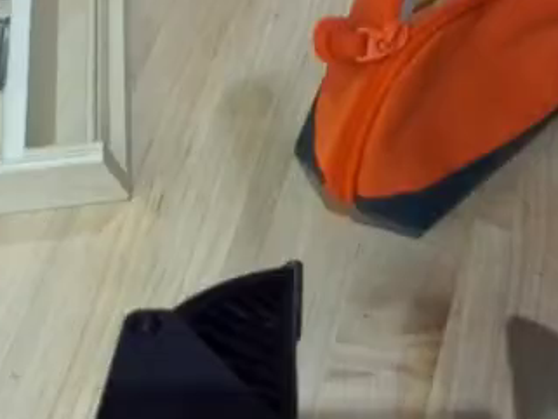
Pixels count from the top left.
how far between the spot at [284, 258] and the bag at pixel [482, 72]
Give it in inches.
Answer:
The Euclidean distance from the spot at [284, 258] to the bag at pixel [482, 72] measures 4.7 inches.
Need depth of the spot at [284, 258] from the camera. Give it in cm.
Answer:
The camera is separated from the spot at [284, 258] by 29.7 centimetres.
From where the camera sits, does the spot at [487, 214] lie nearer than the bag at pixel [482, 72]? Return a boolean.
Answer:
False
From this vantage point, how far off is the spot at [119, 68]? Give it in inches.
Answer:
In camera coordinates, the spot at [119, 68] has a depth of 13.0 inches.
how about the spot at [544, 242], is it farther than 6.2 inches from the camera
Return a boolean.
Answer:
True
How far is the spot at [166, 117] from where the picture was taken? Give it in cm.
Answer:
The spot at [166, 117] appears at a camera distance of 33.0 centimetres.
